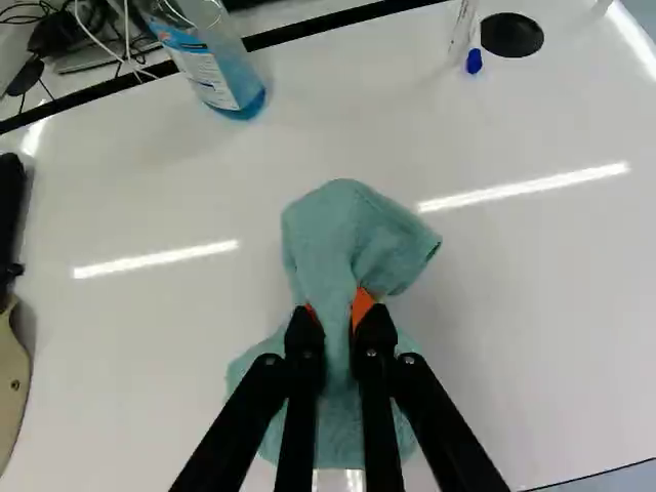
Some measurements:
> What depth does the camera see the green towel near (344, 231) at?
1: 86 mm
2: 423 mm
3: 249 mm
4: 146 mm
4: 146 mm
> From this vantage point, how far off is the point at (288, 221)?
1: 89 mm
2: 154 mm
2: 154 mm
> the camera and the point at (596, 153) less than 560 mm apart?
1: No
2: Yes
2: Yes
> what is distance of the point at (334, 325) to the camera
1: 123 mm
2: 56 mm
1: 123 mm
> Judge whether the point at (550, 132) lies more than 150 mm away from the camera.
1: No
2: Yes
2: Yes
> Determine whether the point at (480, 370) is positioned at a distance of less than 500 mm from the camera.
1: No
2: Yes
2: Yes
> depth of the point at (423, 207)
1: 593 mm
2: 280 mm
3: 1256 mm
2: 280 mm
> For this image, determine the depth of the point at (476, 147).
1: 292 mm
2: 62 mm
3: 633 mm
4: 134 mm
1: 292 mm
